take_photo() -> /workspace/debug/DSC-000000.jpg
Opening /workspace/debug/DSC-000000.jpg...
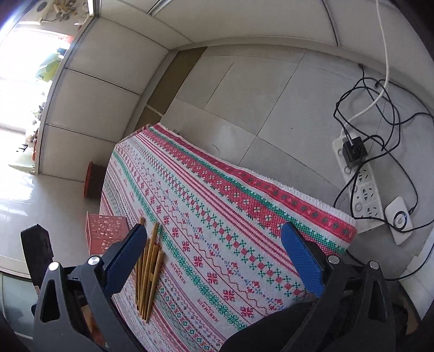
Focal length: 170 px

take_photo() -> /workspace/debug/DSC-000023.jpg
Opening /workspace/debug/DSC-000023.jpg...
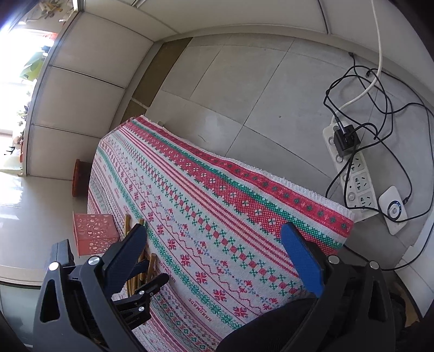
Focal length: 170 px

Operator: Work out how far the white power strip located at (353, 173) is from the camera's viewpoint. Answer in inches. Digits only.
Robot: 9.7
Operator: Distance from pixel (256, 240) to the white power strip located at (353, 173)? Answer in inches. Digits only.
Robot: 10.8
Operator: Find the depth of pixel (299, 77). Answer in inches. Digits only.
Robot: 13.8
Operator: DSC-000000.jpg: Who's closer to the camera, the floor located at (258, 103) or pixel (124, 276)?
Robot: pixel (124, 276)
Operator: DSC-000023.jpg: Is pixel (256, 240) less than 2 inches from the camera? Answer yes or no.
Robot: No
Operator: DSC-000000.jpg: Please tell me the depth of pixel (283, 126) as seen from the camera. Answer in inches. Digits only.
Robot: 16.2
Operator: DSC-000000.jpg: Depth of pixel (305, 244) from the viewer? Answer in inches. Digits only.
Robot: 3.2
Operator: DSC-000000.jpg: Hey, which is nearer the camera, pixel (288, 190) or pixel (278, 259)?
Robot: pixel (278, 259)
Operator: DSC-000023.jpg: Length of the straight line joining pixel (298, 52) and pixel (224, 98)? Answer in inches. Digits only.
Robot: 11.6
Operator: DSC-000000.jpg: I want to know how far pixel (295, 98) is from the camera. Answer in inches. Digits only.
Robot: 15.4
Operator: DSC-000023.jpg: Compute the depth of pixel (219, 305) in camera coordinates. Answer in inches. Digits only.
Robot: 5.6
